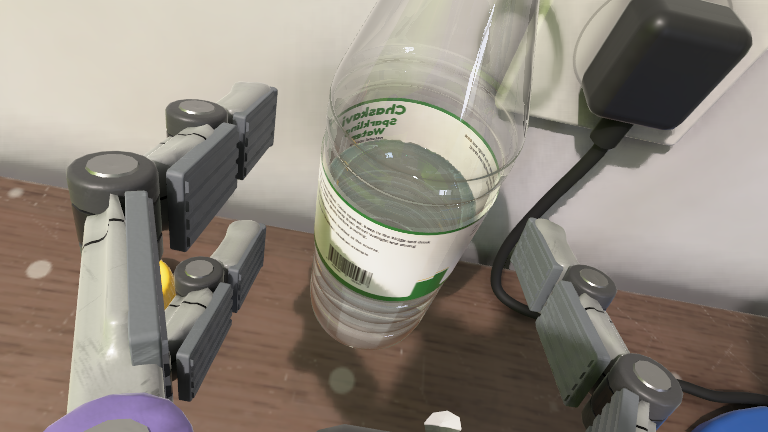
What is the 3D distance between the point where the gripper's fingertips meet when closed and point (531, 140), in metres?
0.097

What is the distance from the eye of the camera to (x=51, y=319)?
0.209 meters

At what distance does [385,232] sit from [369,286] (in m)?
0.037

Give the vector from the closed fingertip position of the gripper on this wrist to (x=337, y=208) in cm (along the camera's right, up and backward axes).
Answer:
(-2.0, 0.8, 0.7)

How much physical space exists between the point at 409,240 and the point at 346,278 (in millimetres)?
42

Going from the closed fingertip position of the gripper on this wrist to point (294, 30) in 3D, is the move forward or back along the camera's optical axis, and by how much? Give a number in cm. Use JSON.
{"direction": "forward", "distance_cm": 2.4}

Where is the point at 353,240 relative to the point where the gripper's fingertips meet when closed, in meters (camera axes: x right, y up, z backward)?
(-0.015, -0.003, 0.003)

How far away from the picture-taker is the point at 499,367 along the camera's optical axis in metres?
0.235

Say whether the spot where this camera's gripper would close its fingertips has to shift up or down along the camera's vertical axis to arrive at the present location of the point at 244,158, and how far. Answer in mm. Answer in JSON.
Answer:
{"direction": "up", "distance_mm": 22}

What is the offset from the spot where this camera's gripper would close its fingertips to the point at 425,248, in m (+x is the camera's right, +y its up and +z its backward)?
(0.010, -0.005, 0.008)

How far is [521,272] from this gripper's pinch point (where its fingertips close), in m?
0.048

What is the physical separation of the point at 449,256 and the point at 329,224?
1.76 inches

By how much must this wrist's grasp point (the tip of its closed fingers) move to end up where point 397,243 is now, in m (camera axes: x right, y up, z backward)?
(0.000, -0.003, 0.011)

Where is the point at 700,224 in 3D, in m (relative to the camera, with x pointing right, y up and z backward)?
(0.178, -0.005, -0.247)

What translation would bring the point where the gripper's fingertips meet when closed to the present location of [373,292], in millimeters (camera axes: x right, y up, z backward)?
(-8, -24, -18)

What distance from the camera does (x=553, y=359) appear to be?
12.6 centimetres

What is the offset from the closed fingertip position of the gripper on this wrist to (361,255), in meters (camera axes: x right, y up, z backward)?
(-0.012, -0.008, -0.001)

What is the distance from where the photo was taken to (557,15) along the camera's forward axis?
0.506 feet

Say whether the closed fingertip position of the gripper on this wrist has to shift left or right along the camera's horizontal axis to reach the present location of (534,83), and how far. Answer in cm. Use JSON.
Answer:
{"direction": "right", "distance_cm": 5.6}

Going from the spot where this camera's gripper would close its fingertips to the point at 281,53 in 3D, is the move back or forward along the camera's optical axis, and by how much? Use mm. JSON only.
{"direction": "forward", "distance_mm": 33}
